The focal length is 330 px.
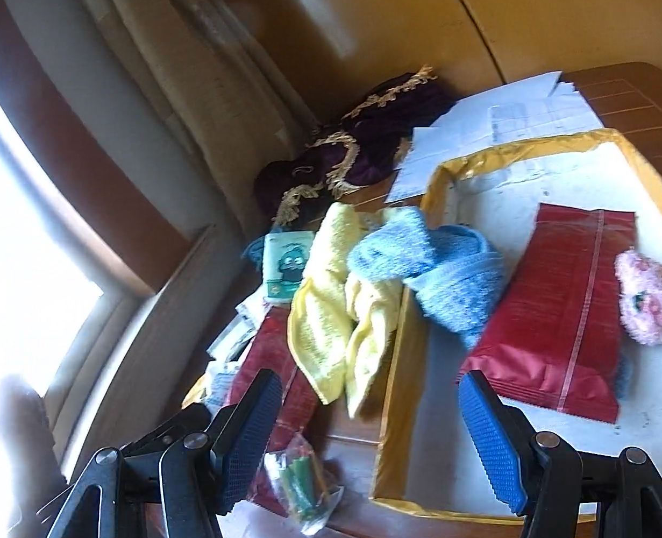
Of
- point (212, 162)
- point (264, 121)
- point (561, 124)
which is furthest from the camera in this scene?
point (264, 121)

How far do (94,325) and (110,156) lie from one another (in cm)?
27.4

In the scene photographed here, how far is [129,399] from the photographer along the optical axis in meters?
0.366

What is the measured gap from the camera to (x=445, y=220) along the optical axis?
27.6 centimetres

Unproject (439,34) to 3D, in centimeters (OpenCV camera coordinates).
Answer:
(18.8, -44.8, 48.5)

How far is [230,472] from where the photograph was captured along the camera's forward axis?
6.6 cm

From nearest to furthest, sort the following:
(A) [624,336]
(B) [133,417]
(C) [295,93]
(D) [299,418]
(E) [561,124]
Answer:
1. (A) [624,336]
2. (D) [299,418]
3. (E) [561,124]
4. (B) [133,417]
5. (C) [295,93]

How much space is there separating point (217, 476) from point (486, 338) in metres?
0.146

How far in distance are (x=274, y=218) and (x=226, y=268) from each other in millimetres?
121

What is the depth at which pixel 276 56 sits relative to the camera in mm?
624

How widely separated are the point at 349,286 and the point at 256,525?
21.1cm

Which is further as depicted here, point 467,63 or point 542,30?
point 467,63

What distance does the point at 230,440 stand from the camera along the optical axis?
7.5cm

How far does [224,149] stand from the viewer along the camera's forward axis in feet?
1.644

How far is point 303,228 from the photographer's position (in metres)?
0.525

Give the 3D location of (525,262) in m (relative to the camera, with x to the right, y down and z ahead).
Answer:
(0.123, -0.006, 0.184)

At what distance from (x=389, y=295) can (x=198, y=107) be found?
434mm

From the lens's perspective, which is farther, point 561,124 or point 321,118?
point 321,118

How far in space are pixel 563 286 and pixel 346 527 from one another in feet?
0.648

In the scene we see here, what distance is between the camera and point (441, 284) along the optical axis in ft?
0.605

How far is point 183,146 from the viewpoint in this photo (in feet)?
1.739

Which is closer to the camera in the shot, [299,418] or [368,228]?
[299,418]

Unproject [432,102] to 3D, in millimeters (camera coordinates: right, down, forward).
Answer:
(178, -309, 533)
